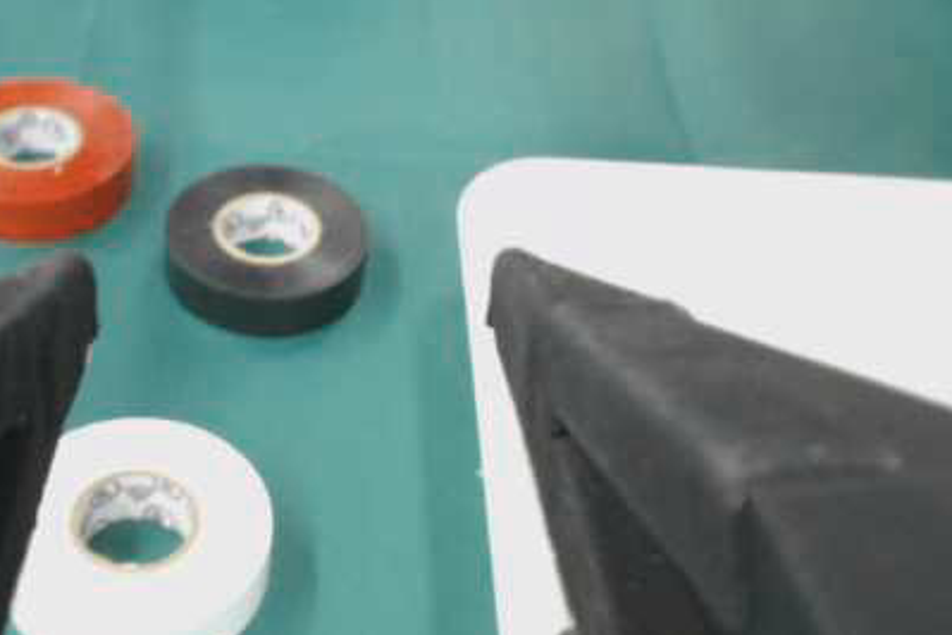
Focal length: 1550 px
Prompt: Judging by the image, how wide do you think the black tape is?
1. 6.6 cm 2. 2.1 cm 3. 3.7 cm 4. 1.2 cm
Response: 1. 6.6 cm

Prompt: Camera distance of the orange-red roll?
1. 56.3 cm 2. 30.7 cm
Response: 1. 56.3 cm

